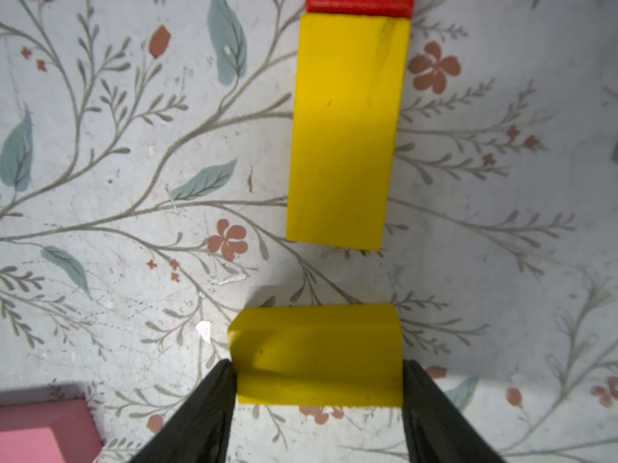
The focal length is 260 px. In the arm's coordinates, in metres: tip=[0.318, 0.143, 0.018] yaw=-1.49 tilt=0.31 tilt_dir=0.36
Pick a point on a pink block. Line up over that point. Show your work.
Pink block: at (42, 433)
Going straight down, the gripper lands at: (322, 375)
Gap right in the picture ≈ -0.120 m
Gap up in the picture ≈ -0.035 m
Picture right, in the arm's axes = (cos(yaw), sin(yaw)) = (cos(-1.49), sin(-1.49)) = (0.081, -0.997)
Picture up, in the arm's axes = (-sin(yaw), cos(yaw)) = (0.997, 0.081)
Move = gap right × picture right + gap up × picture up = -0.120 × (0.081, -0.997) + (-0.035) × (0.997, 0.081) = (-0.045, 0.117) m
Goal = tip + move = (0.318, 0.143) + (-0.045, 0.117) = (0.273, 0.260) m
Distance to move = √((-0.045)² + 0.117²) = 0.125 m
Lined up before moving (within 0.02 m)? 0.125 ≥ 0.02, so no
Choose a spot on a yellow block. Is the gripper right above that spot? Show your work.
Yellow block: at (353, 49)
Going straight down, the gripper lands at: (322, 375)
Gap right in the picture ≈ 0.009 m
Gap up in the picture ≈ 0.099 m
Picture right, in the arm's axes = (cos(yaw), sin(yaw)) = (cos(-1.49), sin(-1.49)) = (0.081, -0.997)
Picture up, in the arm's axes = (-sin(yaw), cos(yaw)) = (0.997, 0.081)
Move = gap right × picture right + gap up × picture up = 0.009 × (0.081, -0.997) + 0.099 × (0.997, 0.081) = (0.099, -0.001) m
Goal = tip + move = (0.318, 0.143) + (0.099, -0.001) = (0.417, 0.142) m
Distance to move = √(0.099² + (-0.001)²) = 0.099 m
Lined up (within 0.02 m)? 0.099 ≥ 0.02, so no
